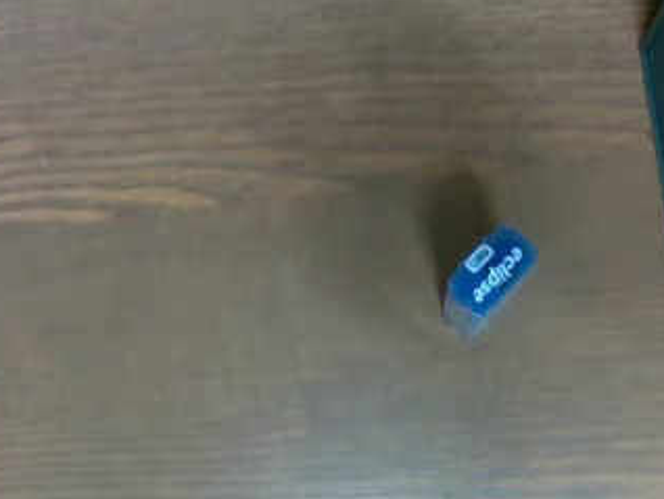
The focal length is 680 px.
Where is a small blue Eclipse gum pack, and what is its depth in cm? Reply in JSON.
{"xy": [485, 276], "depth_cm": 28.4}
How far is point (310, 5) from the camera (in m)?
0.392
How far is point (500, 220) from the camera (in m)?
0.368
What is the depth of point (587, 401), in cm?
35.1
